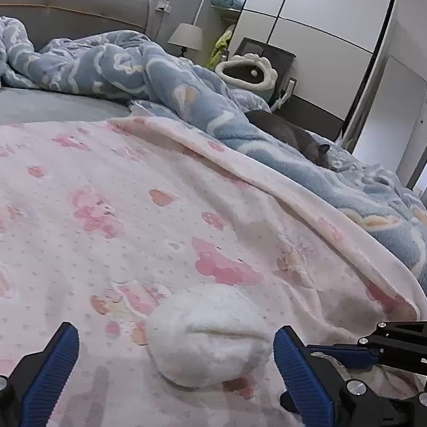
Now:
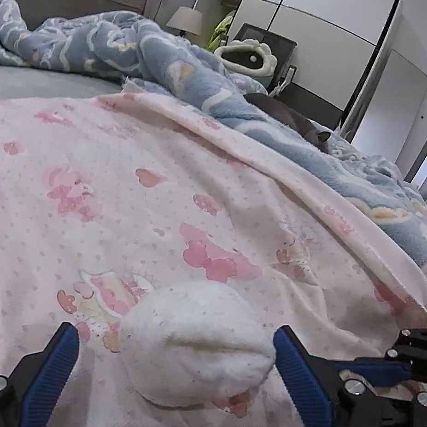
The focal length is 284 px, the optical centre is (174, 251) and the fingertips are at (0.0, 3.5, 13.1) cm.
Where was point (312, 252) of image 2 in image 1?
[308, 259]
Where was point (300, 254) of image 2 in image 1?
[297, 261]
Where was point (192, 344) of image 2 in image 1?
[207, 331]
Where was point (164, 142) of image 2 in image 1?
[174, 163]
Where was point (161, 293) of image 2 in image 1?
[180, 293]
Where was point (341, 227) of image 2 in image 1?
[333, 236]
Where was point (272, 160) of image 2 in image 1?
[271, 178]
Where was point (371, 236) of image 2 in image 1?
[361, 242]
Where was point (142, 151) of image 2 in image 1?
[154, 173]
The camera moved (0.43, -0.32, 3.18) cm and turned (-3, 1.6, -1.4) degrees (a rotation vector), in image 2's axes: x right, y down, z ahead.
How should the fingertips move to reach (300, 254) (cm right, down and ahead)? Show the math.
Same point in image 1: (297, 261)
Lens distortion: noticeable, but triangulation still works here
Corrected for the turn = (297, 261) rotated by (3, -1.6, 1.4) degrees = (288, 249)
Disparity in x = 288 - 300 = -12 px
Pixels from centre = 288 - 174 = 114 px
Depth = (focal length × move right - pixels from centre × move ahead) / disparity = (284 × 0.43 - 114 × 3.18) / (-12) = (122.12 - 362.52) / (-12) = -240.4 / (-12) = 20.0 cm
Right of the camera ≈ 9.6 cm
Down from the camera ≈ 0.2 cm
Offset = (right, down, depth) - fingertips = (9.6, 0.2, 20.0) - (0.0, 3.5, 13.1) = (9.6, -3.3, 6.9) cm
Between the fingers? no
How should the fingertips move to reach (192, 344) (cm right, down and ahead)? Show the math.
Same point in image 1: (207, 331)
Lens distortion: small
Corrected for the turn = (207, 331) rotated by (3, -1.6, 1.4) degrees = (197, 316)
Disparity in y = 316 - 344 = -28 px
Pixels from centre = 316 - 251 = 65 px
Depth = (focal length × move down - pixels from centre × move ahead) / disparity = (284 × (-0.32) - 65 × 3.18) / (-28) = (-90.88 - 206.7) / (-28) = -297.58 / (-28) = 10.6 cm
Right of the camera = (x - centre x) × depth / focal length = (192 - 174) × 10.6 / 284 = 0.7 cm
Down from the camera = (y - centre y) × depth / focal length = (344 - 251) × 10.6 / 284 = 3.5 cm
Offset = (right, down, depth) - fingertips = (0.7, 3.5, 10.6) - (0.0, 3.5, 13.1) = (0.7, 0.0, -2.5) cm
Between the fingers? yes
